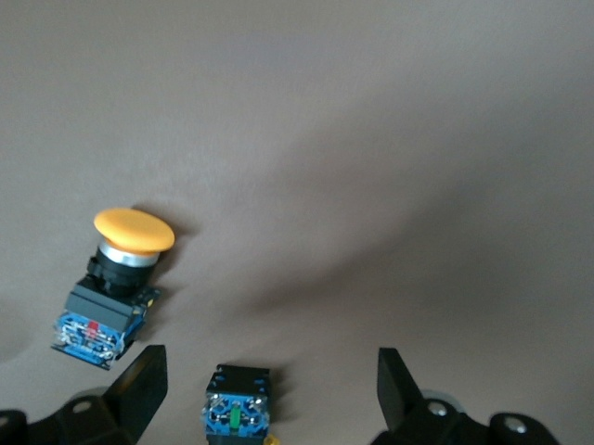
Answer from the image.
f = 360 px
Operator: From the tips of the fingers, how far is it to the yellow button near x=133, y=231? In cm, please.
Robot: It measures 9.2 centimetres.
